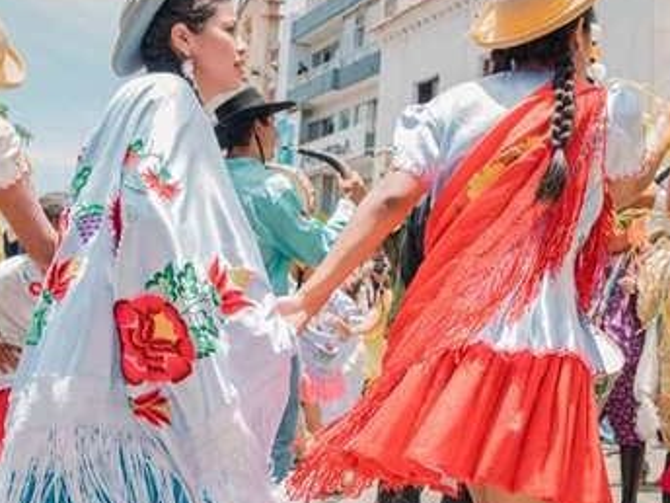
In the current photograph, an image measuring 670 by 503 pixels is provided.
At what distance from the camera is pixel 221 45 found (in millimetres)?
2769

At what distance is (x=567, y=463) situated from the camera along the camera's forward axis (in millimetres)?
2255

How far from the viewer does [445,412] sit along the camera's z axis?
2324 millimetres

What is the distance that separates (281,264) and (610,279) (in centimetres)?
224

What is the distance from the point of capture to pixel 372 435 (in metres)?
2.38

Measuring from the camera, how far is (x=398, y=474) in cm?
240

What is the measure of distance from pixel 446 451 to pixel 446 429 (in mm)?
48

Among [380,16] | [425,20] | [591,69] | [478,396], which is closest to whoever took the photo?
[478,396]

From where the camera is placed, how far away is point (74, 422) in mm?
2334

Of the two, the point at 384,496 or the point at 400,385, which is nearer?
the point at 400,385

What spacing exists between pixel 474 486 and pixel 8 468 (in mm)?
1047

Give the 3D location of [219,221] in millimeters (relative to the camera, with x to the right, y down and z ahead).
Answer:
(-268, -70, 2476)

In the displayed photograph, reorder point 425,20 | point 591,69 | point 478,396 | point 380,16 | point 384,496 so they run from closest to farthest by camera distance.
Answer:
point 478,396 → point 591,69 → point 384,496 → point 425,20 → point 380,16

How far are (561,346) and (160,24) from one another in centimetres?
131

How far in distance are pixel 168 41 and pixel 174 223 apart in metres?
0.60

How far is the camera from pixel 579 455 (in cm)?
228

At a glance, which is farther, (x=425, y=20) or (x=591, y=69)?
(x=425, y=20)

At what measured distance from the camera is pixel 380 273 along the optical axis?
9.17 meters

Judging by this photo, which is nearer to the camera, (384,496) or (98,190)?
(98,190)

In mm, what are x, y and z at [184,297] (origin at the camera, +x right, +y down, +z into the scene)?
(-334, 103, 2372)

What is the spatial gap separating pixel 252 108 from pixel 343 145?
28.0m

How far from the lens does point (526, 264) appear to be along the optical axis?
2442 mm

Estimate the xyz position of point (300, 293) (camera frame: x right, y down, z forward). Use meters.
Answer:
(-0.08, 0.10, 2.49)
